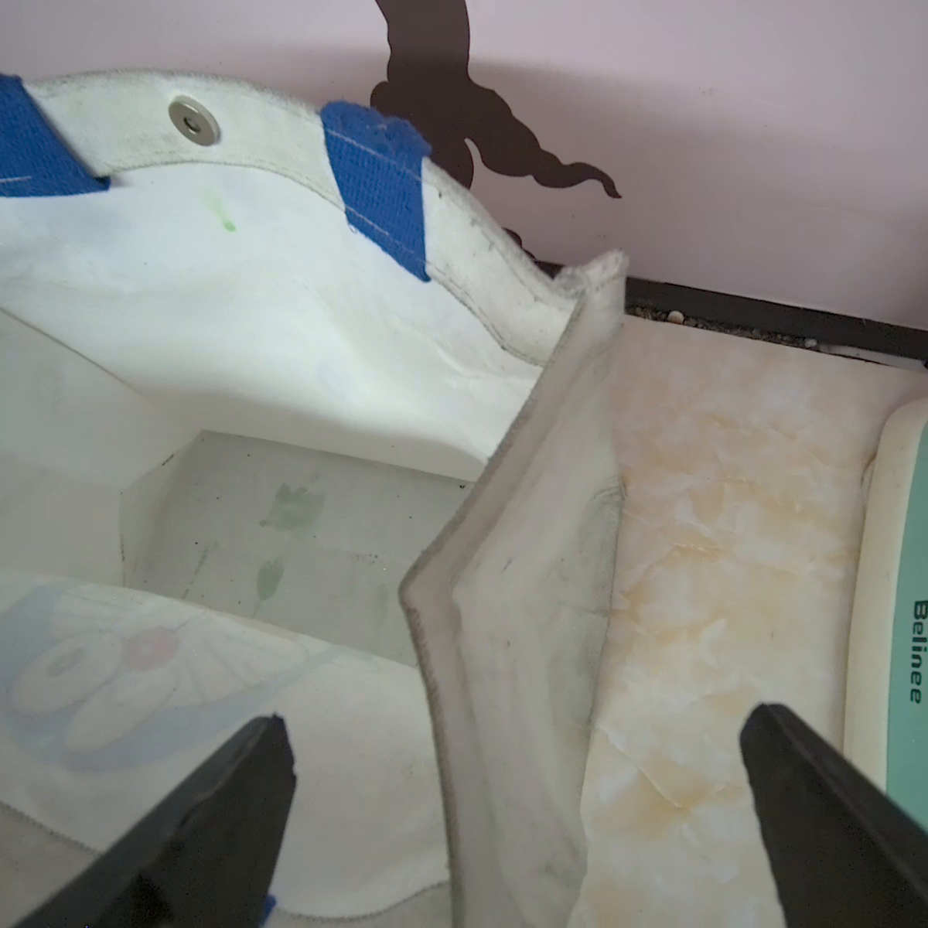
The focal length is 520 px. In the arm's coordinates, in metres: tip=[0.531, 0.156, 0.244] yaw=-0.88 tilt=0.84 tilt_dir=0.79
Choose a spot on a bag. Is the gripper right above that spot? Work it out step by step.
Bag: at (190, 365)
Spot straight below the gripper: (564, 689)
Error right in the picture ≈ -0.197 m
Error up in the picture ≈ 0.154 m
Picture right, in the arm's axes = (cos(yaw), sin(yaw)) = (cos(-0.88), sin(-0.88)) = (0.637, -0.771)
Picture up, in the arm's axes = (-sin(yaw), cos(yaw)) = (0.771, 0.637)
Move = error right × picture right + error up × picture up = -0.197 × (0.637, -0.771) + 0.154 × (0.771, 0.637) = (-0.007, 0.250) m
Target = tip + move = (0.531, 0.156) + (-0.007, 0.250) = (0.524, 0.406) m
Length of the move = √((-0.007)² + 0.250²) = 0.250 m
Lined up (within 0.02 m)? 0.250 ≥ 0.02, so no
